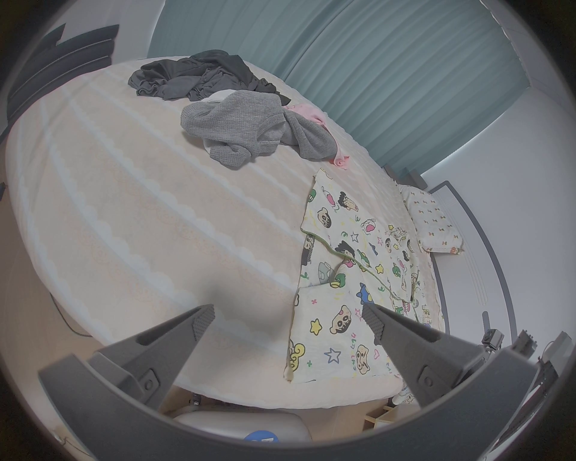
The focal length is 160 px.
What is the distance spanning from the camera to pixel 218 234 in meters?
0.175

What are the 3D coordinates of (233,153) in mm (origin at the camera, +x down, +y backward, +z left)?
(-119, -216, 83)

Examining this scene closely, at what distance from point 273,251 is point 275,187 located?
0.403 ft

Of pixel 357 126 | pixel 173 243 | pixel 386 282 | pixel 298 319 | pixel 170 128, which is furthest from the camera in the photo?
pixel 357 126

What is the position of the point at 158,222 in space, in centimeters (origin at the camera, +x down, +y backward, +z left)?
(-0.9, -13.9, 14.1)

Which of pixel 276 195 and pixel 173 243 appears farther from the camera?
pixel 276 195

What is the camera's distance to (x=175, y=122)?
209 millimetres

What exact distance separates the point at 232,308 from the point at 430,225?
1.239 m

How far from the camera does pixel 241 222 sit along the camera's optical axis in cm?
20.1

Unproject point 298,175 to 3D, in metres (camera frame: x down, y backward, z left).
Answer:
(-0.124, -0.335, -0.023)

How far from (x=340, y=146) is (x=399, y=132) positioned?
1032 millimetres

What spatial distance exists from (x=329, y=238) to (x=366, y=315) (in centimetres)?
20.7

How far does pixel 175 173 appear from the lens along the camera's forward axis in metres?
0.174

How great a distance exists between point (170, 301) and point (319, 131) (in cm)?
45.4

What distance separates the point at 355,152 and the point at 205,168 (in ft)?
3.023

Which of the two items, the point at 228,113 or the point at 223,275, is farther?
the point at 228,113

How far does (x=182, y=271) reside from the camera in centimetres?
13.5

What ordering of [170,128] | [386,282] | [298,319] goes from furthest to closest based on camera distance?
[386,282], [170,128], [298,319]

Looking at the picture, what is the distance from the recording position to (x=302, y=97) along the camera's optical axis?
2.905ft

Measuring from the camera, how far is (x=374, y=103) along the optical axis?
98.8 centimetres

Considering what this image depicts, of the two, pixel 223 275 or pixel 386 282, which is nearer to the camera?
pixel 223 275

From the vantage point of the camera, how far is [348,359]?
0.179 m

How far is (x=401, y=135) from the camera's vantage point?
3.696 feet
